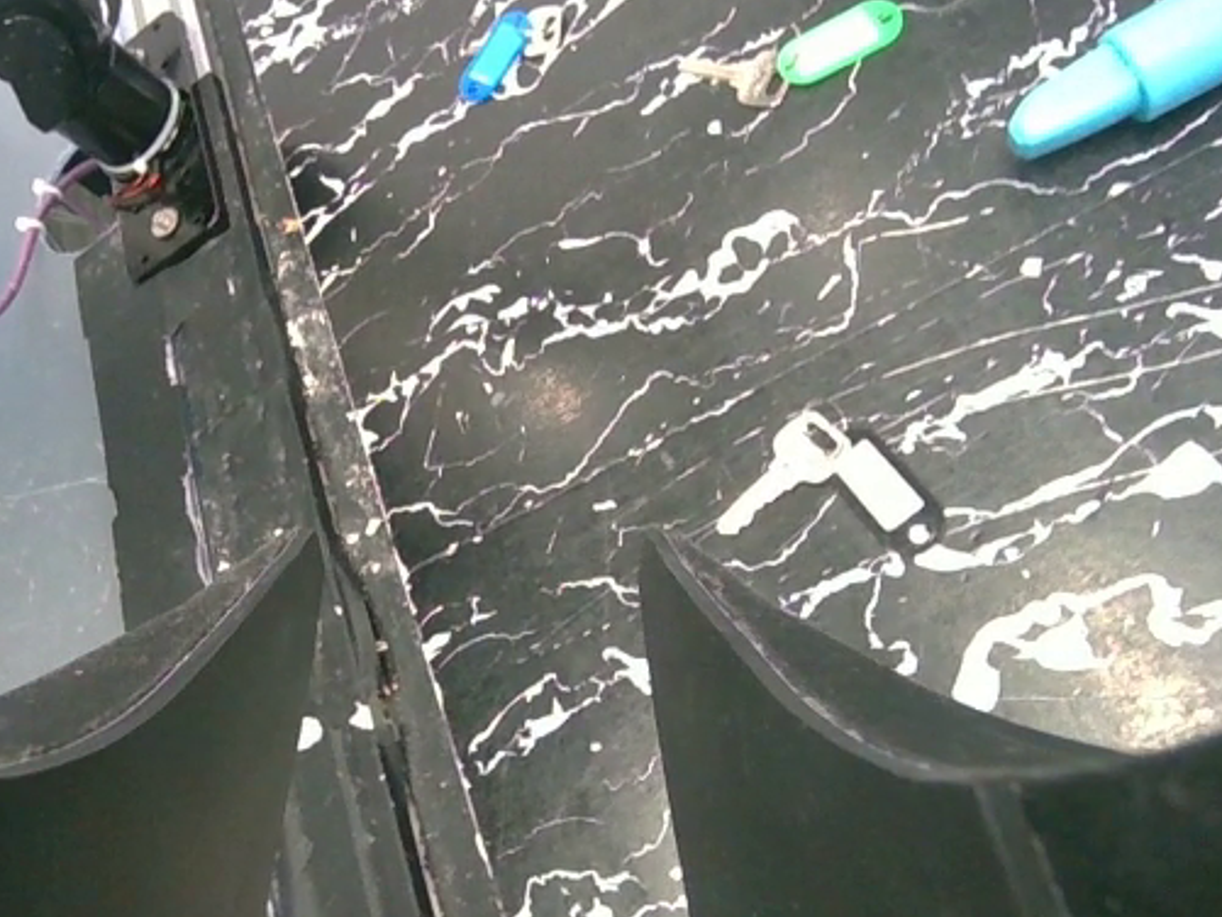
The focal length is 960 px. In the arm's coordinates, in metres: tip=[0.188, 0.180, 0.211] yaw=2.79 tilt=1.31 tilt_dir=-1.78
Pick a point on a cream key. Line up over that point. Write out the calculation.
Cream key: pixel (796, 452)
Spot straight below the gripper: (765, 707)
Offset right in the image ≈ 0.020 m
Offset up in the image ≈ 0.084 m
Image right, in the arm's axes = (cos(yaw), sin(yaw)) = (cos(2.79), sin(2.79)) = (-0.939, 0.344)
Image up, in the arm's axes = (-sin(yaw), cos(yaw)) = (-0.344, -0.939)
Move = offset right × image right + offset up × image up = 0.020 × (-0.939, 0.344) + 0.084 × (-0.344, -0.939) = (-0.048, -0.072) m
Goal = tip + move = (0.188, 0.180) + (-0.048, -0.072) = (0.140, 0.108) m
Distance to move = √((-0.048)² + (-0.072)²) = 0.087 m
Lined up already (within 0.02 m)? 0.087 ≥ 0.02, so no
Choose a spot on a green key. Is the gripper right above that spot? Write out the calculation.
Green key: pixel (818, 52)
Spot straight below the gripper: (765, 707)
Offset right in the image ≈ 0.052 m
Offset up in the image ≈ 0.246 m
Image right, in the arm's axes = (cos(yaw), sin(yaw)) = (cos(2.79), sin(2.79)) = (-0.939, 0.344)
Image up, in the arm's axes = (-sin(yaw), cos(yaw)) = (-0.344, -0.939)
Move = offset right × image right + offset up × image up = 0.052 × (-0.939, 0.344) + 0.246 × (-0.344, -0.939) = (-0.133, -0.213) m
Goal = tip + move = (0.188, 0.180) + (-0.133, -0.213) = (0.055, -0.033) m
Distance to move = √((-0.133)² + (-0.213)²) = 0.251 m
Lined up (within 0.02 m)? 0.251 ≥ 0.02, so no
